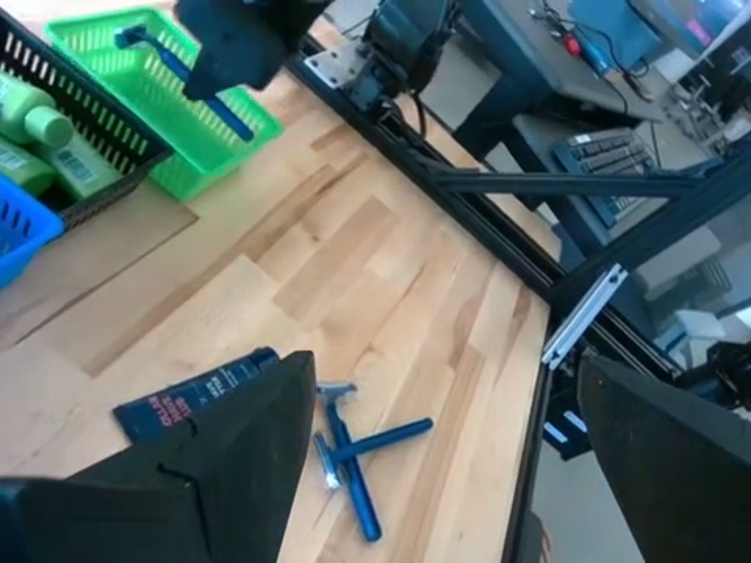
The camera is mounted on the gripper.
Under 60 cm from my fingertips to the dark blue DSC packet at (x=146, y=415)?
Yes.
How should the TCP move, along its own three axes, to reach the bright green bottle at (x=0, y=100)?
Left 26.1 cm, up 5.7 cm, forward 23.5 cm.
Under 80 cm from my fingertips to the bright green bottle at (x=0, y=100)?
Yes.
